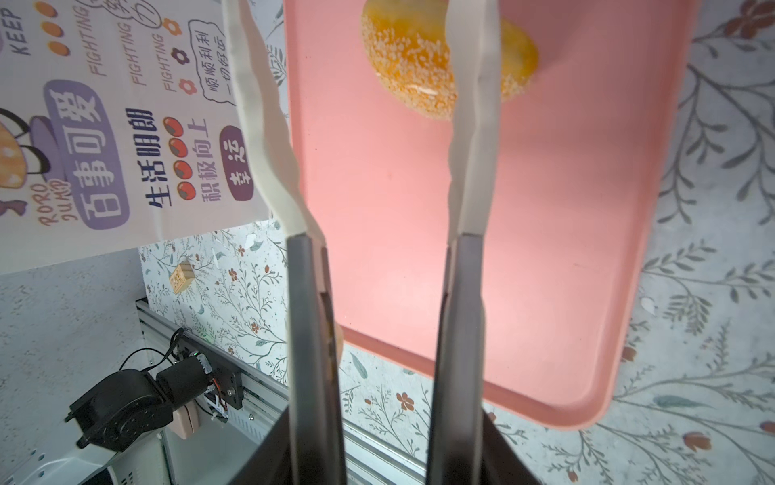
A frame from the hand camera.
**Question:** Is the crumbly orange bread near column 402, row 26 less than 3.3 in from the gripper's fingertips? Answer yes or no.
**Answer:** no

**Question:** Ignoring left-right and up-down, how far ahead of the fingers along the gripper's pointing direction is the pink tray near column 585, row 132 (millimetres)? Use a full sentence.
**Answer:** Along where the gripper points, the separation between its tips and the pink tray near column 585, row 132 is 102 mm.

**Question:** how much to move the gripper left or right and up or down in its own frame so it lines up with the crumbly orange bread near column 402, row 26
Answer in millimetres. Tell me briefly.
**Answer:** You'd move 11 mm to the right and 114 mm up.

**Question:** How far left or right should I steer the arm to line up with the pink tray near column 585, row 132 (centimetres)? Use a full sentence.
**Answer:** Lining my fingers up with the pink tray near column 585, row 132 takes a sideways move of 12 cm to the right.

